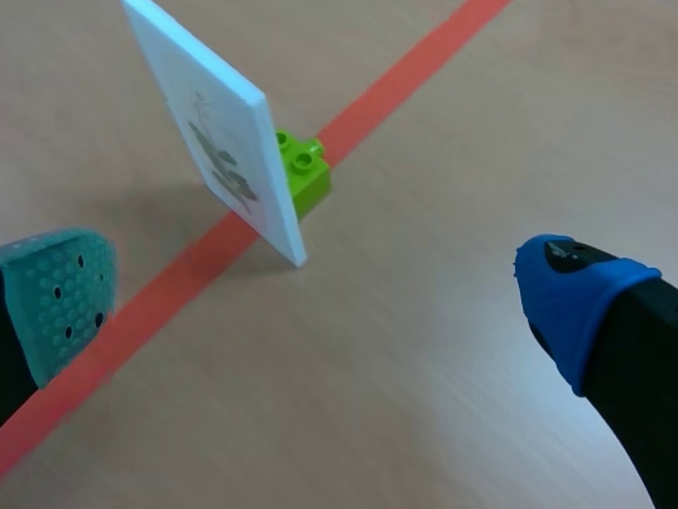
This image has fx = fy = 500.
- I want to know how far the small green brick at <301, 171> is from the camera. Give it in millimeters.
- 205mm
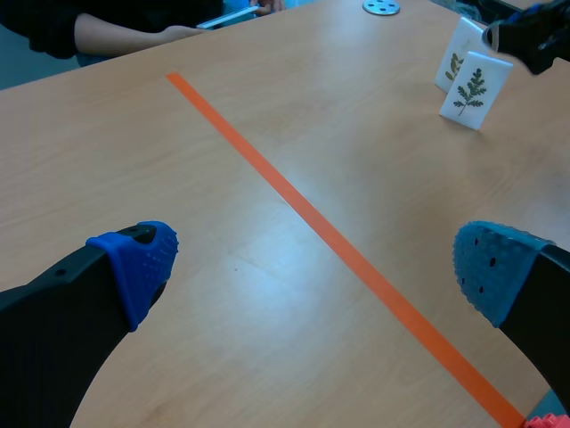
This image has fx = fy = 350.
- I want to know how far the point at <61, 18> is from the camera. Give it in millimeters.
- 680mm
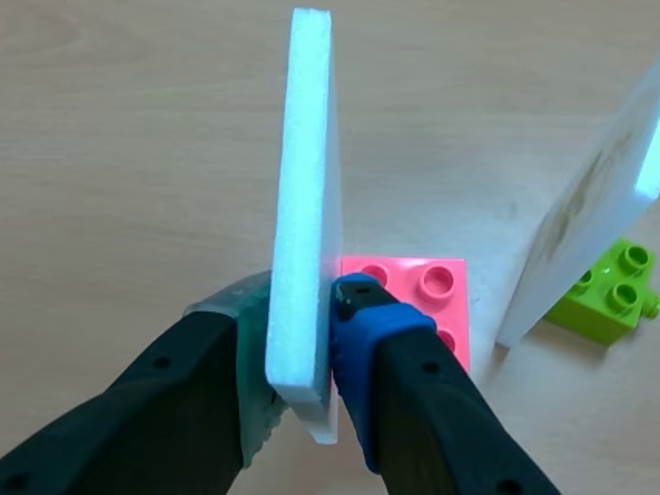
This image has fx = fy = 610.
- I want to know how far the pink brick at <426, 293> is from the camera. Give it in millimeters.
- 184mm
